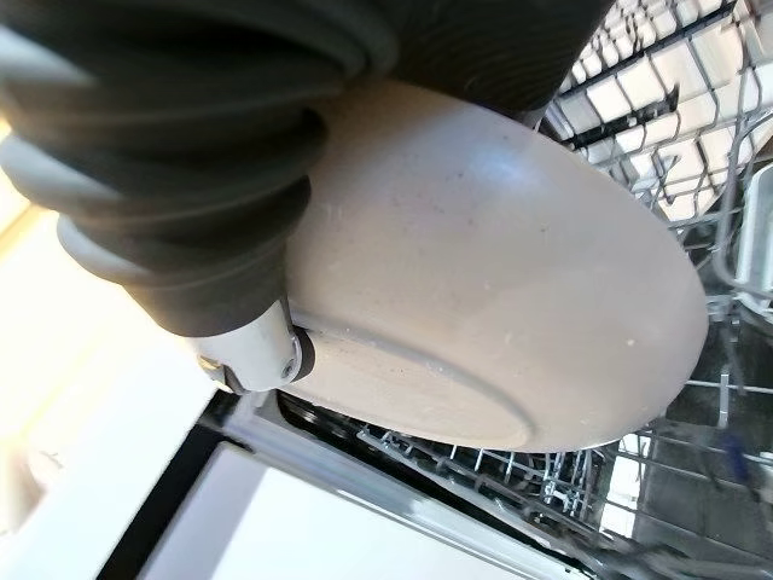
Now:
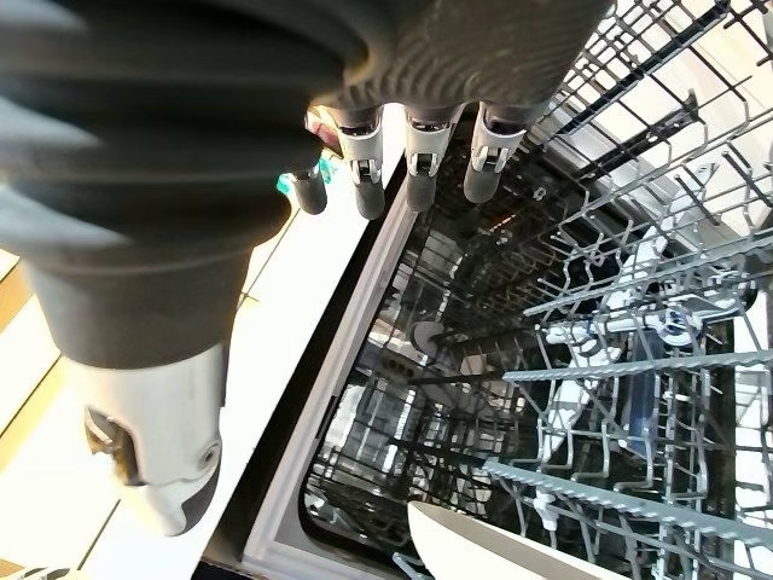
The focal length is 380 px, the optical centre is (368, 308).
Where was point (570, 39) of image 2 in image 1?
on the gripper
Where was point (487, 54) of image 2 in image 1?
on the gripper
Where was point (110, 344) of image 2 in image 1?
on the gripper
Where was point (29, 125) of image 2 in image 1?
moved
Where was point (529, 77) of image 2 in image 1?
on the gripper
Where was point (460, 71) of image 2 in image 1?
on the gripper
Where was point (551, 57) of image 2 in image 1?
on the gripper
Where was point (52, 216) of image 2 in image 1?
moved
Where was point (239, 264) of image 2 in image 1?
on the gripper
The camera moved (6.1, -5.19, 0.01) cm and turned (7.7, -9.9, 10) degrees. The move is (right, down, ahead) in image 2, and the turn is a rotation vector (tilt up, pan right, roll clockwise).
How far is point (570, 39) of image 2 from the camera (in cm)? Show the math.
Match in image 1: it moves with the camera, so can't triangulate
Depth ≈ 6.6 cm
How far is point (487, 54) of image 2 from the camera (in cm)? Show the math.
Match in image 1: it moves with the camera, so can't triangulate
Depth ≈ 6.8 cm
